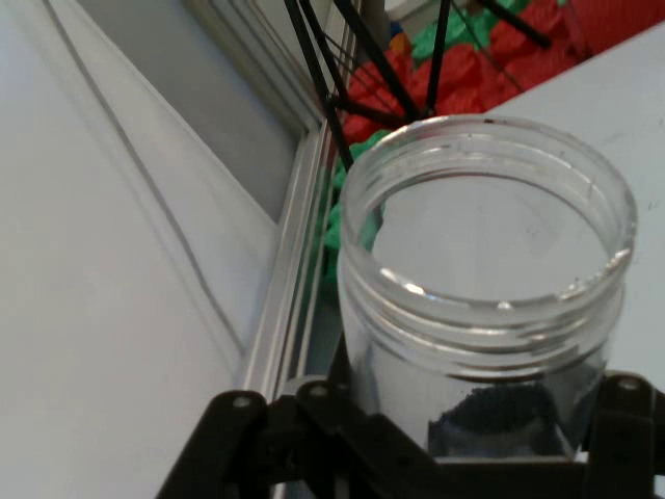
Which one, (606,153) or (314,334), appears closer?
(606,153)

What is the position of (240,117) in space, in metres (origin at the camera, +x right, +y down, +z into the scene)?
(-0.155, -0.224, 1.066)

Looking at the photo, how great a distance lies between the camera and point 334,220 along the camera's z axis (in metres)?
1.00

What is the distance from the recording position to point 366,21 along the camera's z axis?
171.3cm

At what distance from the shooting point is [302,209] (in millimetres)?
995

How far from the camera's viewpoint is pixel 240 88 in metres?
1.10

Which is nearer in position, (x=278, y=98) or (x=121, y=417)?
(x=121, y=417)

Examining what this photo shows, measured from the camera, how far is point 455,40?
119.1 cm

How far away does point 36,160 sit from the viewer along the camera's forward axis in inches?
26.55

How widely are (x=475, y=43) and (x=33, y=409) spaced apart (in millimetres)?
945

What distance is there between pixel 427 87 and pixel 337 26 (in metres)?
0.62

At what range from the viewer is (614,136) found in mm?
667

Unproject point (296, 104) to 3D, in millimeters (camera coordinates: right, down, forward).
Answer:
(-67, -278, 1198)

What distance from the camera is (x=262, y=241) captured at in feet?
3.21

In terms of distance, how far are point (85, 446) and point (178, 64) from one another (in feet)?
1.96

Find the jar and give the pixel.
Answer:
(485,281)

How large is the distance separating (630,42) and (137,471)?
0.74 meters

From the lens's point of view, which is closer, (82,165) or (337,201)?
(82,165)
